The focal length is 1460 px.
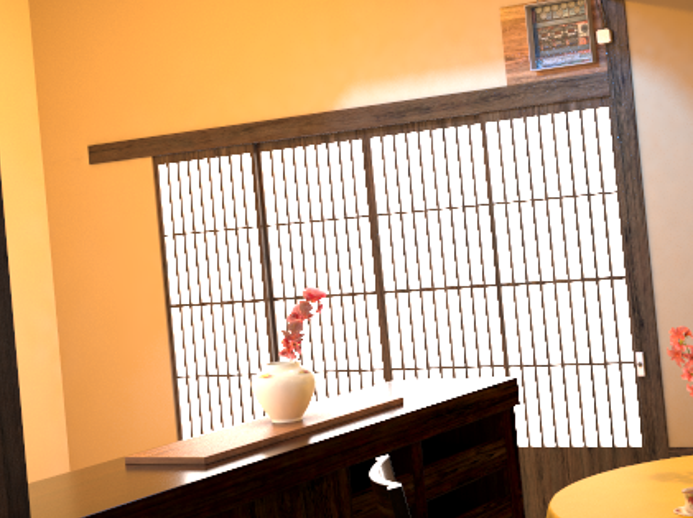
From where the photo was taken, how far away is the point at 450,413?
457 cm

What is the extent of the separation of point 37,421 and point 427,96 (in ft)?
9.63

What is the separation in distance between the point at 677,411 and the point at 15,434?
3.85 metres

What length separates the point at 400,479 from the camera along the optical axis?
4336 mm

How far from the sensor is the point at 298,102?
7.31 metres

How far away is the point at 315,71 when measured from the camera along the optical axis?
724 centimetres

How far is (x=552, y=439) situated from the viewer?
8.63 m

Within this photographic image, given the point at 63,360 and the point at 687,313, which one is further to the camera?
the point at 63,360

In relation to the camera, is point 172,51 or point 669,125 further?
point 172,51

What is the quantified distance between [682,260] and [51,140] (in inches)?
147

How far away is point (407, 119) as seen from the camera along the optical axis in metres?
6.97

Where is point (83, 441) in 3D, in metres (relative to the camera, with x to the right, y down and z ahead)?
(-1.47, 1.01, 8.25)

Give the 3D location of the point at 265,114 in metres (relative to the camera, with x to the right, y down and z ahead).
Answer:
(-0.41, -0.74, 7.42)

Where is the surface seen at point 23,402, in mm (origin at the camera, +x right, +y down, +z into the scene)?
(-1758, 776, 8055)

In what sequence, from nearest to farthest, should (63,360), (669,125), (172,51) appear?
(669,125) < (172,51) < (63,360)

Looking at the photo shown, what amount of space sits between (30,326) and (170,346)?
84cm

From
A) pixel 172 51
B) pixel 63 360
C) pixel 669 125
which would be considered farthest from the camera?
pixel 63 360

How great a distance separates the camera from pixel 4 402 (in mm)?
3152

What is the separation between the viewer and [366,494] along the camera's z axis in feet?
13.7

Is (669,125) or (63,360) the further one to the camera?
(63,360)

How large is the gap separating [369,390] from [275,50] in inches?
112

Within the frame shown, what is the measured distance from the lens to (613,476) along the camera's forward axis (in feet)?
14.8

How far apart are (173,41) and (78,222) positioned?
120 centimetres
